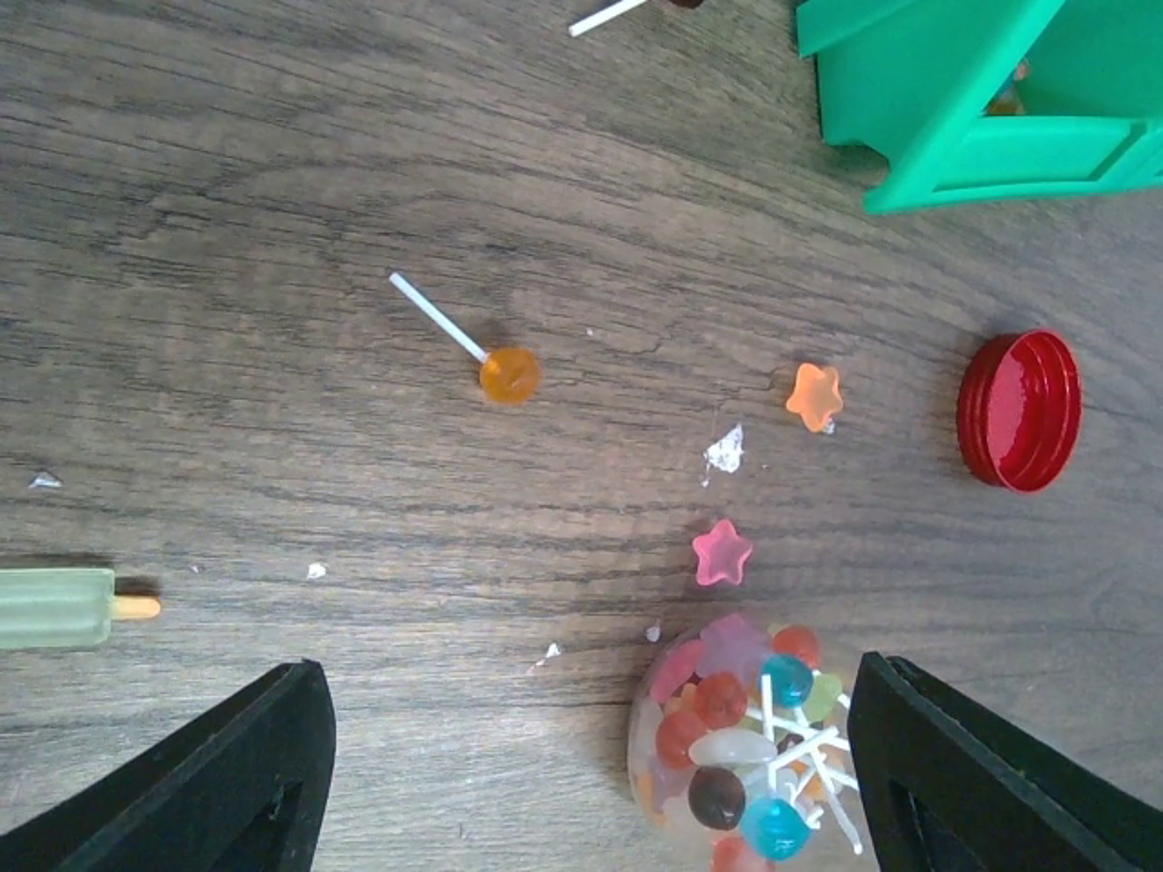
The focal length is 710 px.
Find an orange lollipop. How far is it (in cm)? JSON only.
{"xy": [509, 378], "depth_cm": 18.3}
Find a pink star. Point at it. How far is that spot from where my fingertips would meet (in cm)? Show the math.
Where the fingertips would meet: pixel (593, 701), depth ≈ 9.5 cm
Pink star: pixel (722, 553), depth ≈ 22.1 cm
Ahead = object depth − fingertip depth = 22.1 − 9.5 = 12.6 cm
Right of the fingertips ≈ 4.1 cm
Down from the fingertips ≈ 0.0 cm
Total distance = √(ahead² + right² + down²) = √(12.6² + 4.1² + 0.0²) = 13.3 cm
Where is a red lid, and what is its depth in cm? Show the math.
Position in the image: (1018, 411)
Edges: (1019, 335), (1019, 491)
Span in the image = 491 − 335 = 156 px
Physical span ≈ 6.3 cm
Depth = focal length × physical span ÷ span in the image = 710 × 6.3 ÷ 156 = 28.7 cm
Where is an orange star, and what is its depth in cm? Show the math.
Position in the image: (815, 395)
Edges: (806, 428), (827, 366)
Span in the image = √((827 − 806)² + (428 − 366)²) = 65 px
Physical span ≈ 2.2 cm
Depth = focal length × physical span ÷ span in the image = 710 × 2.2 ÷ 65 = 24.0 cm
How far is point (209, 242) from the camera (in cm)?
14.8
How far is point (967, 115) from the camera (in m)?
0.179
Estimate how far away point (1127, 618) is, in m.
0.355
